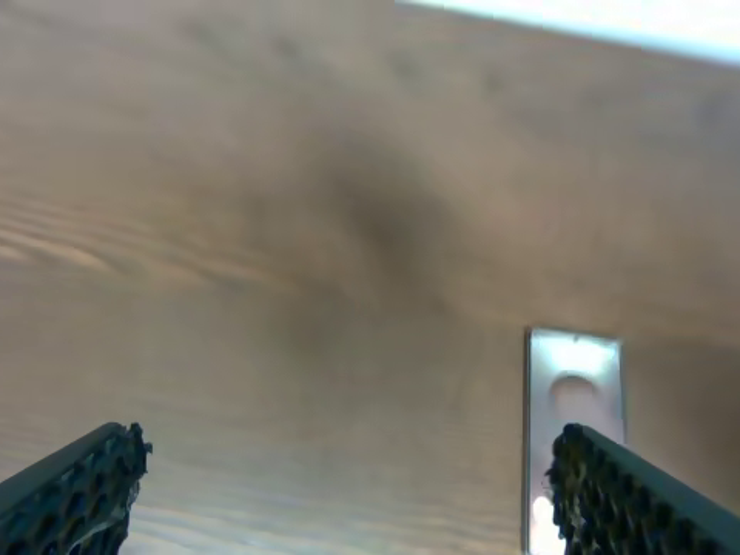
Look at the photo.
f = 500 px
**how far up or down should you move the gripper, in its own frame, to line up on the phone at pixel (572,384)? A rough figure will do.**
18 cm down

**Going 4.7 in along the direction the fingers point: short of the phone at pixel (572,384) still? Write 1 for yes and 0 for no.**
1

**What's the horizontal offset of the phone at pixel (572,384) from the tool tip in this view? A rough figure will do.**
18 cm right

